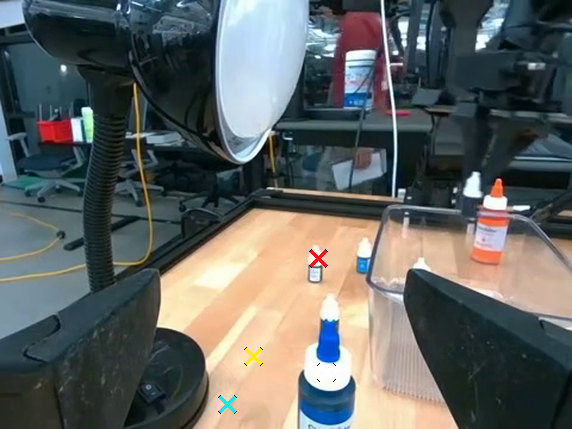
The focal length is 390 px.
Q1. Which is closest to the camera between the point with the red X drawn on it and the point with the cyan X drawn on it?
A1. the point with the cyan X drawn on it

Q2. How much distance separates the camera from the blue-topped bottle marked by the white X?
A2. 8.6 inches

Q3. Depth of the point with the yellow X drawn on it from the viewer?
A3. 14.6 inches

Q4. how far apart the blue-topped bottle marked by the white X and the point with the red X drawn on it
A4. 12.1 inches

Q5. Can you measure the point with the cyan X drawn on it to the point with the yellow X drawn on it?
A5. 2.5 inches

